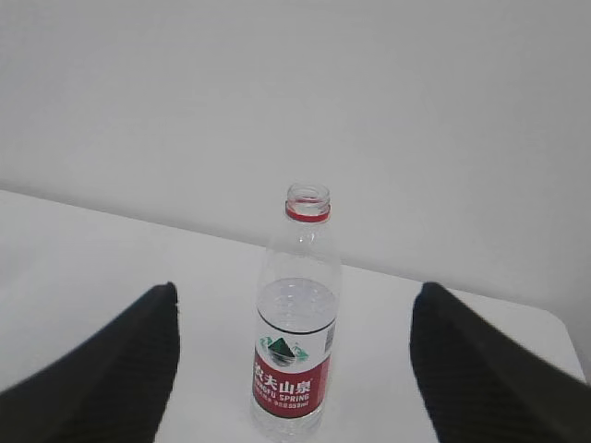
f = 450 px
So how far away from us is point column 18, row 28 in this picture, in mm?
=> The depth is 572 millimetres.
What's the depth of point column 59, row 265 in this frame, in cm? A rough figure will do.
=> Roughly 57 centimetres from the viewpoint.
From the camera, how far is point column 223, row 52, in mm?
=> The depth is 512 millimetres.
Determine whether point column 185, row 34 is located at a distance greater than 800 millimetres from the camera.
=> No
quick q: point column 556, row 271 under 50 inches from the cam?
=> Yes
